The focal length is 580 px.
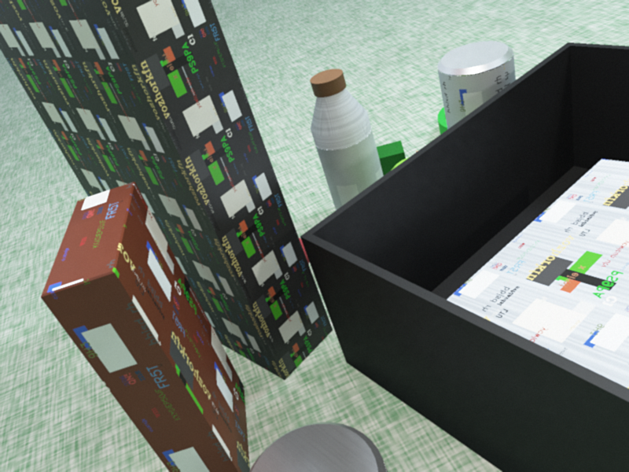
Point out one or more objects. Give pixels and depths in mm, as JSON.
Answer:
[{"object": "bottle", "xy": [343, 138], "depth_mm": 516}]

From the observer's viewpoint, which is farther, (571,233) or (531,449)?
(571,233)

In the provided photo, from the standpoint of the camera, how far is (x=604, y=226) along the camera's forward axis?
1.255 ft

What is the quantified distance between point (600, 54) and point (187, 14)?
33.6cm

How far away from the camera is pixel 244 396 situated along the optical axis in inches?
17.13

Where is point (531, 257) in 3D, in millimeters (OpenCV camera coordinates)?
(142, 14, 382)

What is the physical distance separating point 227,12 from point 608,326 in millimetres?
1413

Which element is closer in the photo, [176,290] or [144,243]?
[144,243]

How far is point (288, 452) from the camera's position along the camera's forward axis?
34.3cm

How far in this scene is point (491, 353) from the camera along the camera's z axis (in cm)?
27.2

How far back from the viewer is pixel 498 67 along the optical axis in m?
0.494

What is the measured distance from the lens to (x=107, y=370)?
0.295 meters

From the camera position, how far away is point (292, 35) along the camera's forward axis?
117.0cm

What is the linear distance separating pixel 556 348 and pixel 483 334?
0.069 m

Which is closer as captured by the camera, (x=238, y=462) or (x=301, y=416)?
(x=238, y=462)

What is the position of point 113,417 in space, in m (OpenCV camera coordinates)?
(-0.158, 0.142, 0.456)

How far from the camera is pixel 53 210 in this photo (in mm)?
809

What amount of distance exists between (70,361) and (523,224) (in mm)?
421
